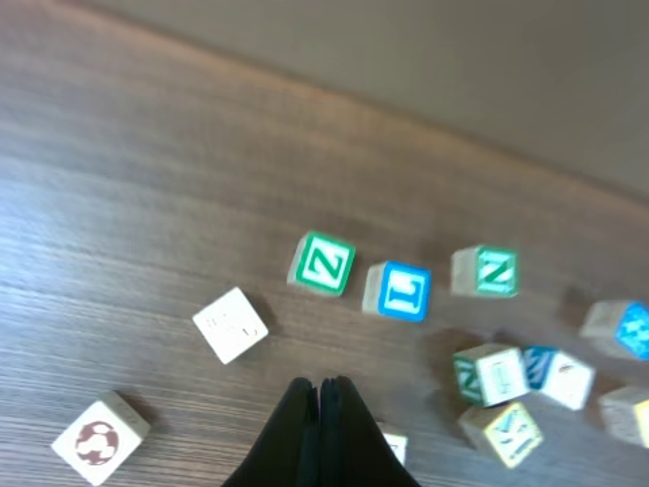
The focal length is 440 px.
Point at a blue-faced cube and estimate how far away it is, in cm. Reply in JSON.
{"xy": [399, 282], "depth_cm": 26.5}
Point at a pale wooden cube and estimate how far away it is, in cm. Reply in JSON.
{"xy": [502, 430], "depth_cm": 26.5}
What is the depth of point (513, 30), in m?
0.22
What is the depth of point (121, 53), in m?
0.28
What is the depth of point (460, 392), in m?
0.29
